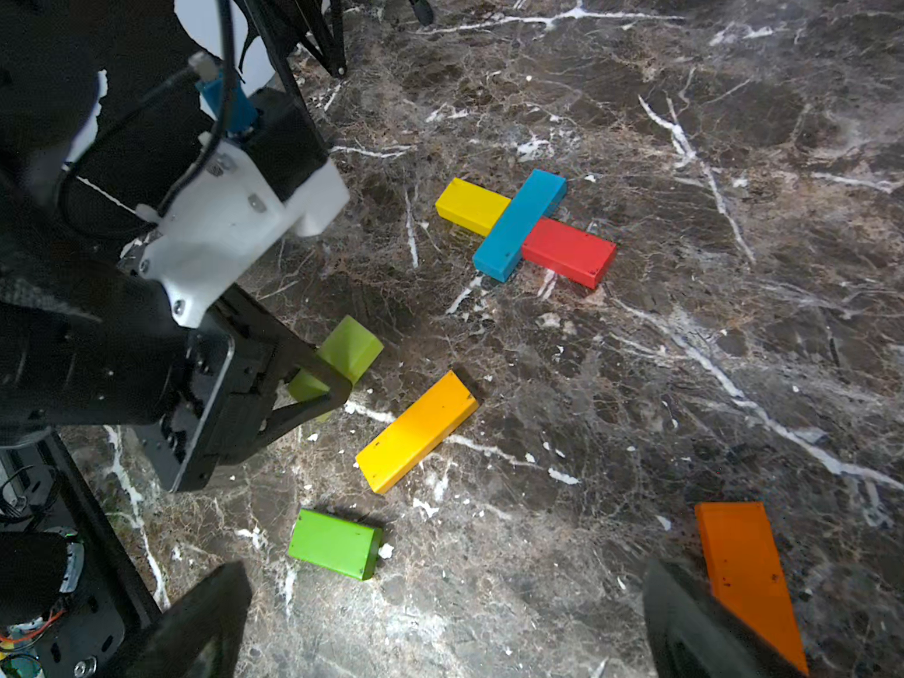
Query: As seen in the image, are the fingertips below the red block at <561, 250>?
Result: Yes.
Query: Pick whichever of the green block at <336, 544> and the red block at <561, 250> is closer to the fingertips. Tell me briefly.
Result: It's the green block.
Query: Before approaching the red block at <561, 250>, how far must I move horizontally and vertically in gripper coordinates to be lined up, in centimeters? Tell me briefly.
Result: Go 8.8 cm right and 2.6 cm up.
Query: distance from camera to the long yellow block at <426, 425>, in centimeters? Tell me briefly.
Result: I'd estimate 26.9 cm.
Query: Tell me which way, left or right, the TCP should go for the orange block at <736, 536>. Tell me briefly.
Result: My answer: right.
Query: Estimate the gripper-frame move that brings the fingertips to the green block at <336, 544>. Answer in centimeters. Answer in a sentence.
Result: Move the gripper 6.9 cm left, 13.0 cm down and 11.8 cm forward.
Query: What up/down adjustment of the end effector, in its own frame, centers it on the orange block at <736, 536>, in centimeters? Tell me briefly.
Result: Go 7.7 cm down.
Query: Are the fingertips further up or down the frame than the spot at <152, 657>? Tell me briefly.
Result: In the frame, the fingertips appear further up.
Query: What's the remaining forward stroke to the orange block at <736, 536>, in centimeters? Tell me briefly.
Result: Around 8.0 cm forward.
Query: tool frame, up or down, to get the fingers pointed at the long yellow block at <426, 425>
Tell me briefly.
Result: Go down.
